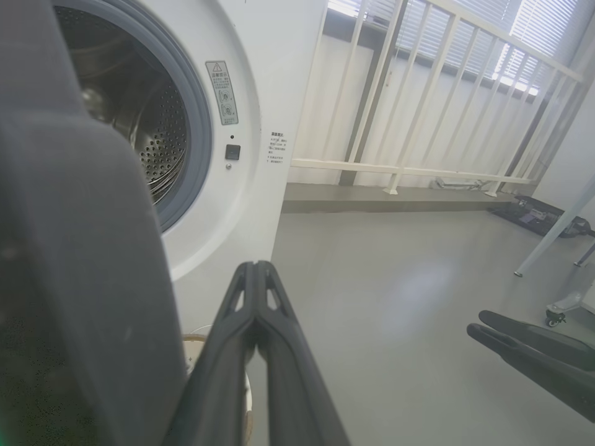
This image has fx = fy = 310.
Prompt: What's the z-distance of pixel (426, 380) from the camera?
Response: 28.8 inches

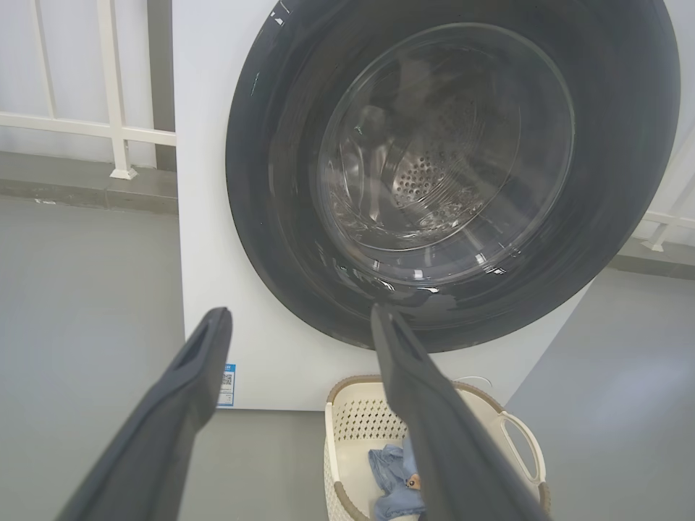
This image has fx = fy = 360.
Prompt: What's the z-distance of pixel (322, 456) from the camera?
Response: 22.2 inches

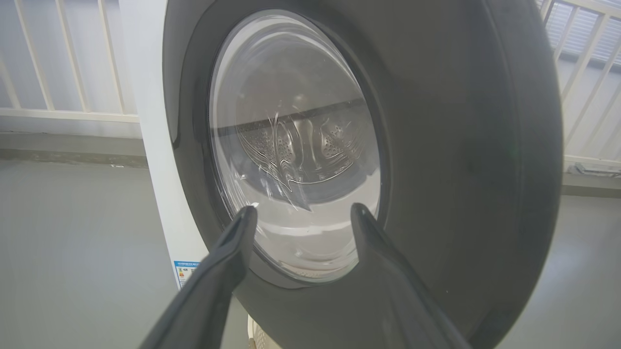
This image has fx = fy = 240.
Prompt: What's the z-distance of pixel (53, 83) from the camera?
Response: 39.0 inches

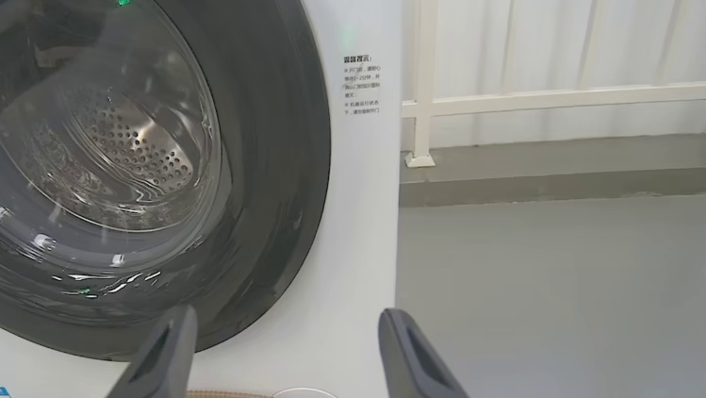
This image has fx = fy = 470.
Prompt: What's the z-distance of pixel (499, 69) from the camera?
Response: 48.0 inches

